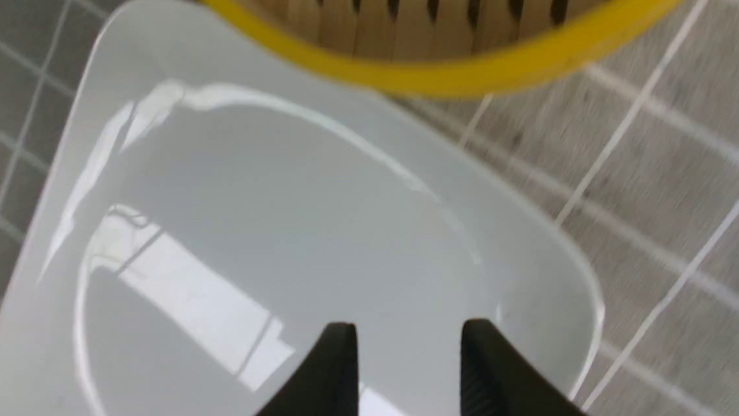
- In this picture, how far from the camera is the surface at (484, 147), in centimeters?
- 23.5cm
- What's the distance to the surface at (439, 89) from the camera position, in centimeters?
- 17.9cm
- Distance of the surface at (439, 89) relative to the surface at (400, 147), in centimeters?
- 6.1cm
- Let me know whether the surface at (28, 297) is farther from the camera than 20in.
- no
